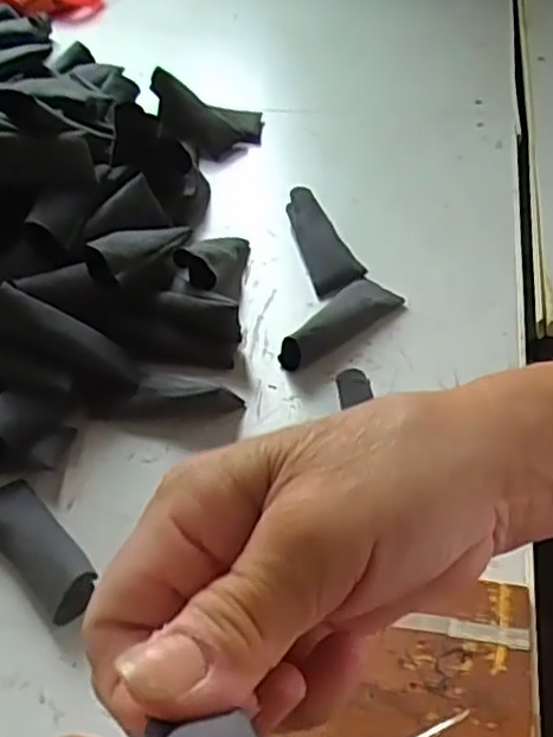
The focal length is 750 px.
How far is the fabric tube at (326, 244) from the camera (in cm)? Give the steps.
Edges: (292, 188), (345, 287)
Actual span ≈ 9.2 cm
Apparent span = √((345 - 292)² + (287 - 188)²) = 112 px
Depth = focal length × actual span / apparent span = 750 × 9.2 / 112 = 61.6 cm
